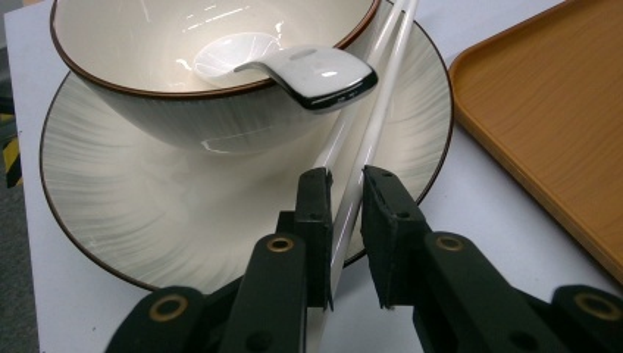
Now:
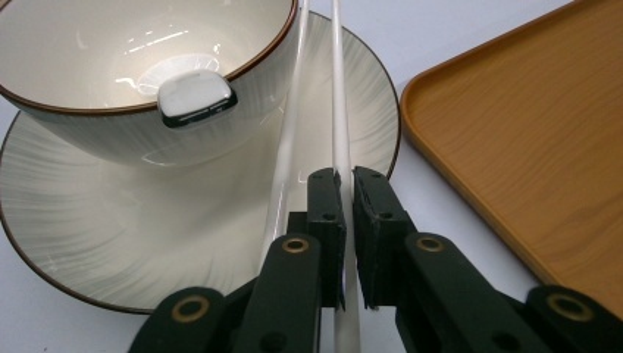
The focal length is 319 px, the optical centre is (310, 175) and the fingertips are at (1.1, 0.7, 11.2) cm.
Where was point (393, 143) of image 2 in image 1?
[443, 125]
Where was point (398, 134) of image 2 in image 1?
[451, 118]
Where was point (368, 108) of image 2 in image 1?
[415, 84]
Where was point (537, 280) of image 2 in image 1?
[603, 271]
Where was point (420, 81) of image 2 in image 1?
[469, 56]
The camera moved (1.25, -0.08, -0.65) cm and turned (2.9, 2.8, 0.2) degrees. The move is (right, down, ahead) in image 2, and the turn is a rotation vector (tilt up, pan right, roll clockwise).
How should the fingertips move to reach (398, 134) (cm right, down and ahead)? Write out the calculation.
Same point in image 1: (451, 118)
Lens distortion: small
With the camera's turn undone = (451, 118) rotated by (-2.9, -2.8, -0.2) degrees = (432, 135)
Shift in x = 432 - 398 = 34 px
Pixels from centre = 432 - 310 = 122 px
Depth = (focal length * move right - pixels from centre * move ahead) / shift = (319 * 1.25 - 122 * (-0.65)) / 34 = (398.75 - (-79.3)) / 34 = 478.05 / 34 = 14.1 cm
Right of the camera = (x - centre x) * depth / focal length = (398 - 310) * 14.1 / 319 = 3.9 cm
Down from the camera = (y - centre y) * depth / focal length = (134 - 175) * 14.1 / 319 = -1.8 cm
Offset = (right, down, depth) - fingertips = (3.9, -1.8, 14.1) - (1.1, 0.7, 11.2) = (2.8, -2.5, 2.9) cm
If I closed now, would that point be between the fingertips? no
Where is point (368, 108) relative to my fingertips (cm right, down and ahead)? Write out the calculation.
Same point in image 1: (415, 84)
Lens distortion: small
With the camera's turn undone = (415, 84) rotated by (-2.9, -2.8, -0.2) degrees = (396, 102)
Shift in x = 396 - 368 = 28 px
Pixels from centre = 396 - 310 = 86 px
Depth = (focal length * move right - pixels from centre * move ahead) / shift = (319 * 1.25 - 86 * (-0.65)) / 28 = (398.75 - (-55.9)) / 28 = 454.65 / 28 = 16.2 cm
Right of the camera = (x - centre x) * depth / focal length = (368 - 310) * 16.2 / 319 = 2.9 cm
Down from the camera = (y - centre y) * depth / focal length = (108 - 175) * 16.2 / 319 = -3.4 cm
Offset = (right, down, depth) - fingertips = (2.9, -3.4, 16.2) - (1.1, 0.7, 11.2) = (1.8, -4.1, 5.0) cm
If I closed now, would that point be between the fingertips? no
